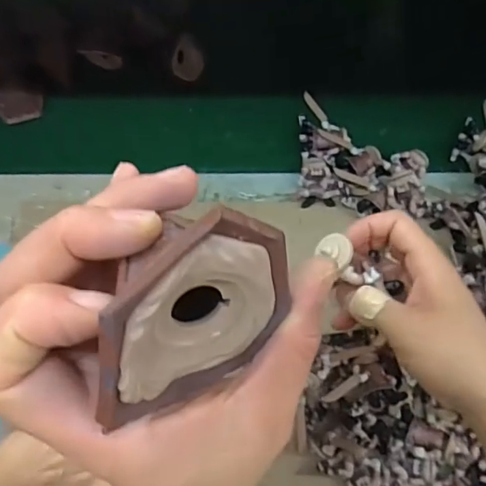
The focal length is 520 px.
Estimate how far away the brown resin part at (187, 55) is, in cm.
64.5
